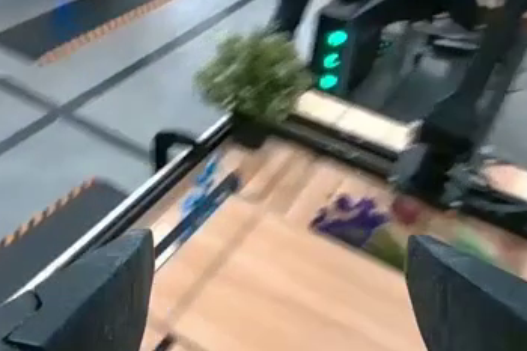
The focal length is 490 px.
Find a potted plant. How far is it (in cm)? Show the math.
Pixel: (255, 79)
Opposite edges: (216, 49), (288, 114)
Span in the image = √((288 − 216)² + (114 − 49)²) = 97 px
Real span ≈ 16.1 cm
Distance from the camera = focal length × real span / span in the image = 490 × 16.1 / 97 = 81.3 cm
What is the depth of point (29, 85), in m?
2.546
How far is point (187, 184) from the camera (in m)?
0.826
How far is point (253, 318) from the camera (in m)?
0.479
